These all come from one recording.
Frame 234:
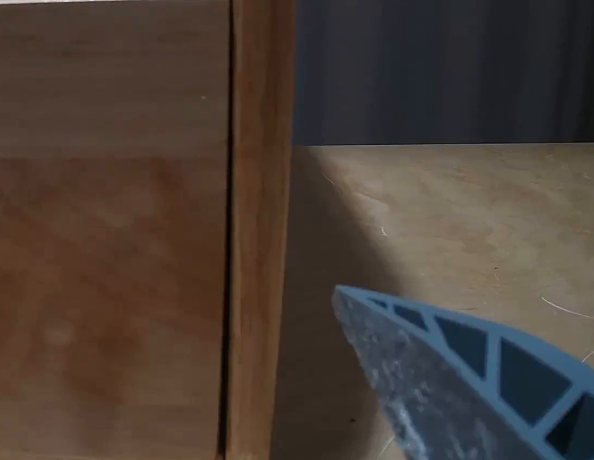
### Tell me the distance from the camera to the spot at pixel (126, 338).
Estimated at 145 millimetres.

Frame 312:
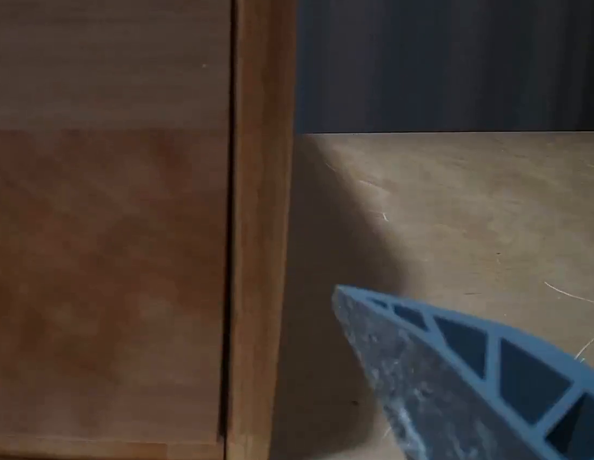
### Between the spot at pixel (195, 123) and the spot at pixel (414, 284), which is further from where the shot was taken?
The spot at pixel (414, 284) is the farther one.

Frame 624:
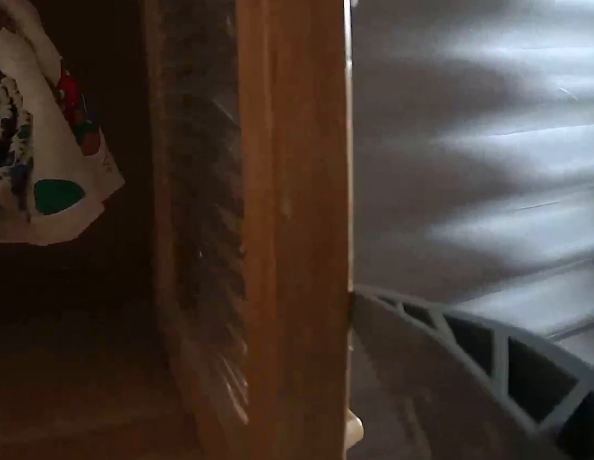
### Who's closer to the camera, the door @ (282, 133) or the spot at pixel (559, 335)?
The door @ (282, 133), I think.

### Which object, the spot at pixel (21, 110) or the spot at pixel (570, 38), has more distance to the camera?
The spot at pixel (570, 38).

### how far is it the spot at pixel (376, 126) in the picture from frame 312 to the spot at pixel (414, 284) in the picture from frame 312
Somewhere around 798 millimetres.

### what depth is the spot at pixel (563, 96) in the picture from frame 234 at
About 1100 millimetres.

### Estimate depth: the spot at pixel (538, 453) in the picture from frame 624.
70 millimetres or so.

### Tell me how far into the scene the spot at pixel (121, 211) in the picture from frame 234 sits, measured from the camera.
126 millimetres, roughly.

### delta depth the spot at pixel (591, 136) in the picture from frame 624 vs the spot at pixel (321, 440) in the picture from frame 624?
by 1552 millimetres

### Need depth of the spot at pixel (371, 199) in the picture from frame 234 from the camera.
406 millimetres.

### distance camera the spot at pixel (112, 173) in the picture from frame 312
121 millimetres.

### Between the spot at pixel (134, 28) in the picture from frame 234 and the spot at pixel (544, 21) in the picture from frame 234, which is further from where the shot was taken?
It's the spot at pixel (544, 21) in the picture from frame 234.

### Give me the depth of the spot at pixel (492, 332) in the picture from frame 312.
Roughly 88 millimetres.

